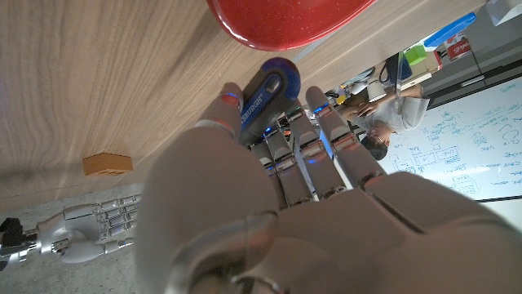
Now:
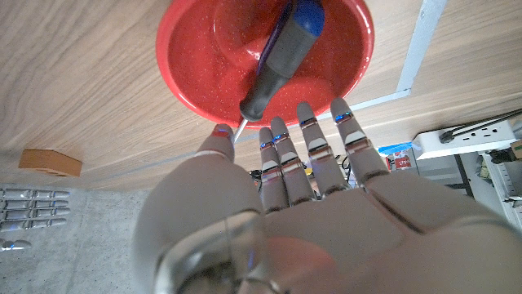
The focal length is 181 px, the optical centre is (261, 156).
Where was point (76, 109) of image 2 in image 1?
[103, 99]
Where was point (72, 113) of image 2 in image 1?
[102, 105]
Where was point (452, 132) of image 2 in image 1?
out of view
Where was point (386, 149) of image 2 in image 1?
[434, 39]
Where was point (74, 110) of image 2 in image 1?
[102, 102]
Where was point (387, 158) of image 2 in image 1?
[437, 51]
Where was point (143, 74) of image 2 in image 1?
[149, 24]
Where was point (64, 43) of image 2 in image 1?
[56, 12]
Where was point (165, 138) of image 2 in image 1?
[193, 105]
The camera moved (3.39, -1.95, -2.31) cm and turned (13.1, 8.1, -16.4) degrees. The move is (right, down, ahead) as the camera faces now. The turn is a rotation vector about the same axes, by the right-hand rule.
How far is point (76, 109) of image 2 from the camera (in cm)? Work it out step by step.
Same point in image 1: (103, 99)
Lens distortion: small, but non-square pixels can throw off triangulation
Depth: about 26.6 cm
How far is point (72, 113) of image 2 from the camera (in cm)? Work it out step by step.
Same point in image 1: (102, 105)
Lens distortion: small
Without the rotation = (102, 105) rotated by (-13.1, -8.1, 16.4) degrees = (82, 95)
Parallax in y = 95 - 113 = -18 px
Pixels from centre = 95 - 156 = -61 px
Depth = (focal length * move down - pixels from centre * move ahead) / parallax = (181 * (-1.95) - (-61) * (-2.31)) / (-18) = (-352.95 - 140.91) / (-18) = -493.86 / (-18) = 27.4 cm
